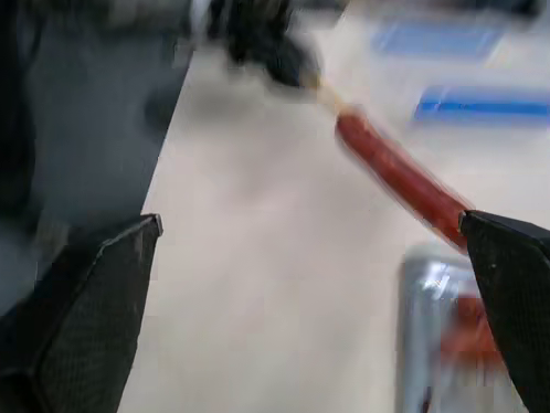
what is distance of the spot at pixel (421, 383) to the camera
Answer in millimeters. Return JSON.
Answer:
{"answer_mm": 239}
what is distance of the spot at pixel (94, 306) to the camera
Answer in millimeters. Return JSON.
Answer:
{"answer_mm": 69}
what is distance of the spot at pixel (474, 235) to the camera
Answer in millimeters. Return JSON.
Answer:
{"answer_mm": 93}
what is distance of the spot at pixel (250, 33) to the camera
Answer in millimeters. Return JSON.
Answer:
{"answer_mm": 302}
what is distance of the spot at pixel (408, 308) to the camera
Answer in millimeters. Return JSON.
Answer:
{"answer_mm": 278}
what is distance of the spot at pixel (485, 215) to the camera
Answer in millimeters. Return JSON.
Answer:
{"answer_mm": 90}
